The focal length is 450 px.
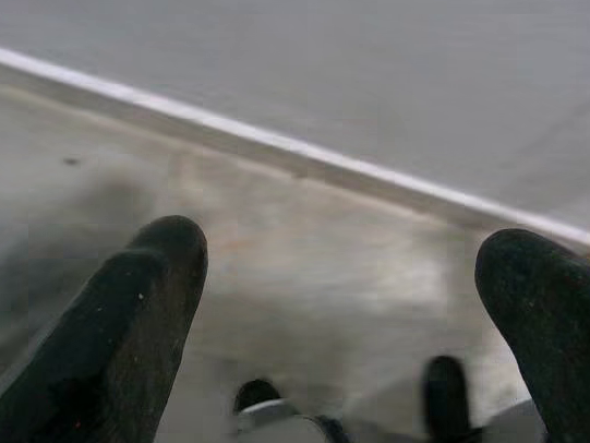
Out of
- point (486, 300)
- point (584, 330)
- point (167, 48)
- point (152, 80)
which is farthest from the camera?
point (152, 80)

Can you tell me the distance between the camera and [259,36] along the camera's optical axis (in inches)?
15.86

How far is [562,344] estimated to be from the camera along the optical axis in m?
0.072

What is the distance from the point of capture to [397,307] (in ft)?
2.268

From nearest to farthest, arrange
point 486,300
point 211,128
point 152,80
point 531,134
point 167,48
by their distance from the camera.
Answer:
point 486,300 → point 531,134 → point 167,48 → point 152,80 → point 211,128

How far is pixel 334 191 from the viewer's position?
709 millimetres

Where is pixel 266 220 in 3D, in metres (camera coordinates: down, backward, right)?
(-0.001, -0.696, -0.043)

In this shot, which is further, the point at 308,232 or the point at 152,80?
the point at 308,232

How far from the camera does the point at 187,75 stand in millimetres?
522

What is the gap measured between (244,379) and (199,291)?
0.598 m

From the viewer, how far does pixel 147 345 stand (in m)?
0.070

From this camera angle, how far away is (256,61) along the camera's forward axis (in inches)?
17.58

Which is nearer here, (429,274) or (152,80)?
(152,80)

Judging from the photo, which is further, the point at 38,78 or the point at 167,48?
the point at 38,78

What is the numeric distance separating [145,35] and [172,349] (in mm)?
457

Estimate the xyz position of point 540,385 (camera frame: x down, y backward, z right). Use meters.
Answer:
(0.030, -0.079, 0.044)

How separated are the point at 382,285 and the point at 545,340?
0.629 meters

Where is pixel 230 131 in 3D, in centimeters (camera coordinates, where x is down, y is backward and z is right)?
(-12.8, -62.9, -9.0)

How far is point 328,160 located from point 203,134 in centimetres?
19.1

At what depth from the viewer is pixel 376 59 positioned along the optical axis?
38.3cm

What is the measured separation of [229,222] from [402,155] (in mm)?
285

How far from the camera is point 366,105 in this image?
0.465 m

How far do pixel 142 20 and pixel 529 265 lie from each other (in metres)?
0.453
